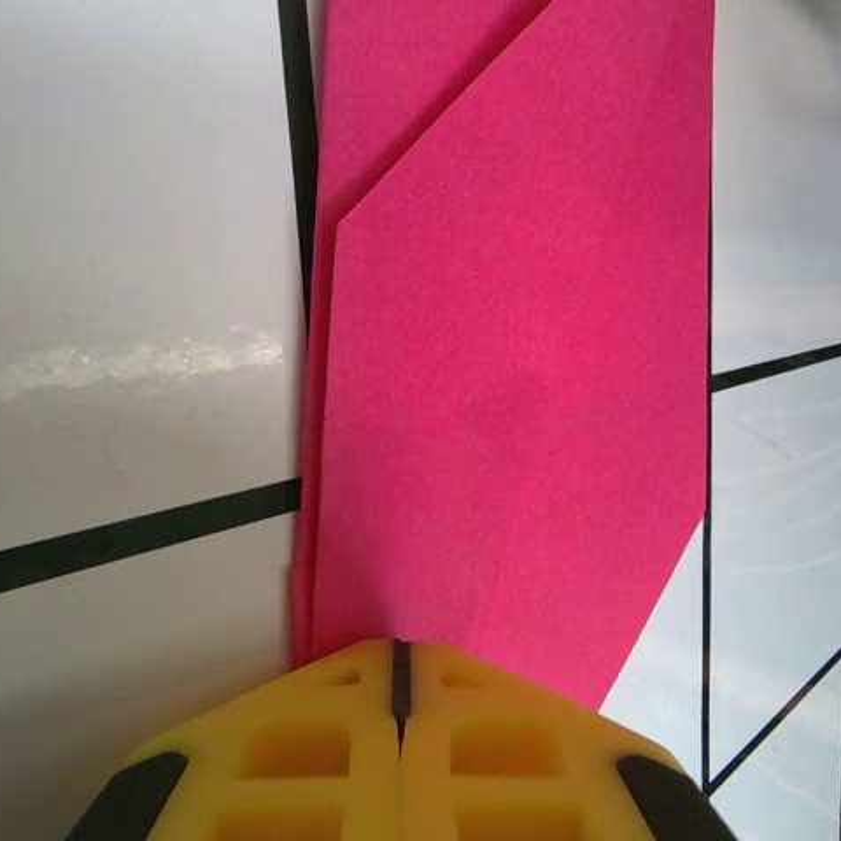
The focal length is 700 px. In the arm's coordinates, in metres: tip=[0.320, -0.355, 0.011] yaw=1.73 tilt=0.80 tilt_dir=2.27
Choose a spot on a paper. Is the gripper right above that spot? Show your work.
Paper: at (517, 351)
Going straight down, the gripper lands at: (383, 668)
Error right in the image ≈ 0.025 m
Error up in the image ≈ 0.044 m
Image right, in the arm's axes = (cos(yaw), sin(yaw)) = (cos(1.73), sin(1.73)) = (-0.159, 0.987)
Image up, in the arm's axes = (-sin(yaw), cos(yaw)) = (-0.987, -0.159)
Move = error right × image right + error up × image up = 0.025 × (-0.159, 0.987) + 0.044 × (-0.987, -0.159) = (-0.047, 0.018) m
Target = tip + move = (0.320, -0.355) + (-0.047, 0.018) = (0.273, -0.337) m
Distance to move = √((-0.047)² + 0.018²) = 0.050 m
Lined up (within 0.02 m)? 0.050 ≥ 0.02, so no
